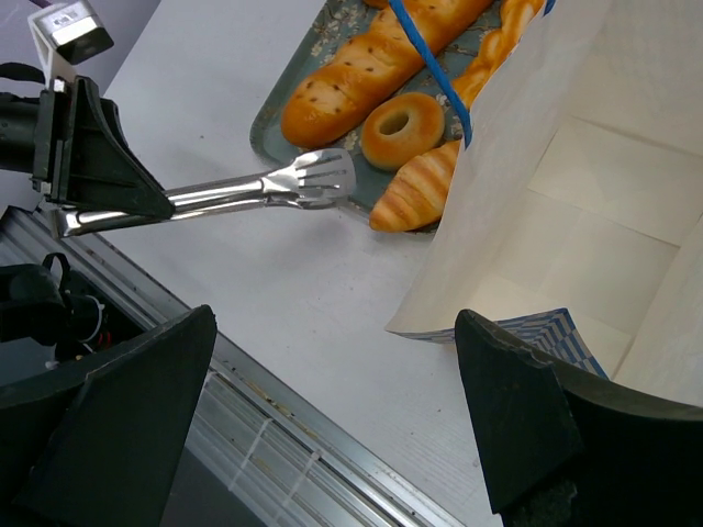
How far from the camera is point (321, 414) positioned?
48.0 cm

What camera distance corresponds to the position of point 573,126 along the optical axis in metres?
0.45

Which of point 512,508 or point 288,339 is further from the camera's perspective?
point 288,339

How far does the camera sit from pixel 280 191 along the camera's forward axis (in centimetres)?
40.0

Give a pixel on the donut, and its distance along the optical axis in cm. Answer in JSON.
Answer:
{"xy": [402, 129], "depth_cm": 48.3}

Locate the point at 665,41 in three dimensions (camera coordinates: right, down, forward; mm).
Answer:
(211, -154, 287)

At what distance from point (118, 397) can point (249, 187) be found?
323 mm

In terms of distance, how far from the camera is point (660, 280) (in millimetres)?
392

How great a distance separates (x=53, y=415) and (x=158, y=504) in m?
0.05

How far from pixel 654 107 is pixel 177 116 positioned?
1.999 ft

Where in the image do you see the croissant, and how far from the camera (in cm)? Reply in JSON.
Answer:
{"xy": [414, 186], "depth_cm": 43.4}

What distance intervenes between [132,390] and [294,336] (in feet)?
1.37

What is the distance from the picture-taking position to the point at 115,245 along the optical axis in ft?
2.11

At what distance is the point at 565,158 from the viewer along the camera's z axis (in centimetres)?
44.3

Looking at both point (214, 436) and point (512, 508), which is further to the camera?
point (214, 436)

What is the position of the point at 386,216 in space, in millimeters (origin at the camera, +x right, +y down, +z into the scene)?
(35, -55, 447)

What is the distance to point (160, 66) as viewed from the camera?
0.69m

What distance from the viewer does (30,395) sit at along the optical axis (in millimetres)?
72

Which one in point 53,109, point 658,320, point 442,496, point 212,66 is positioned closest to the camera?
point 53,109
